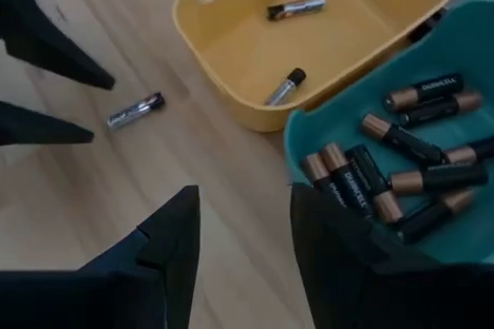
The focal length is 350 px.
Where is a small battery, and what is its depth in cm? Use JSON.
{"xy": [151, 103], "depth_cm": 24.5}
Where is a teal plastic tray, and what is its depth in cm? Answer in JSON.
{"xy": [486, 24], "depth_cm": 19.2}
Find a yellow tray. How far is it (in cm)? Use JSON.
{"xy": [334, 42], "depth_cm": 25.0}
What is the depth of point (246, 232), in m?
0.21
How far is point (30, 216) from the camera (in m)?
0.23
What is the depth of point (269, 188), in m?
0.22
